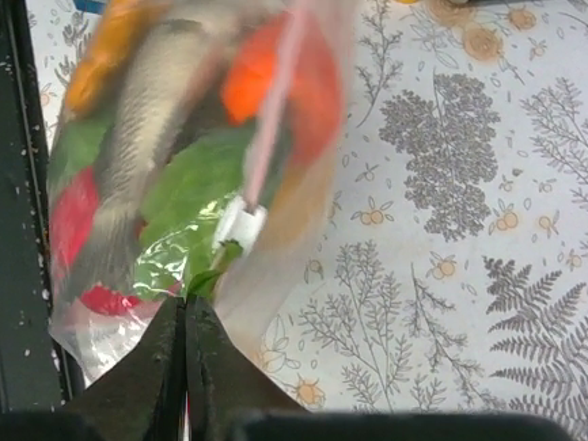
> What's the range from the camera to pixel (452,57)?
19.2 inches
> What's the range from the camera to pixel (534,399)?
16.9 inches
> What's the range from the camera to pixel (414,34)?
19.2 inches
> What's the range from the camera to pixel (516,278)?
17.6 inches
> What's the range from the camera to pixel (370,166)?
18.0 inches
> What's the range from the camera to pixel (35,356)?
15.5 inches
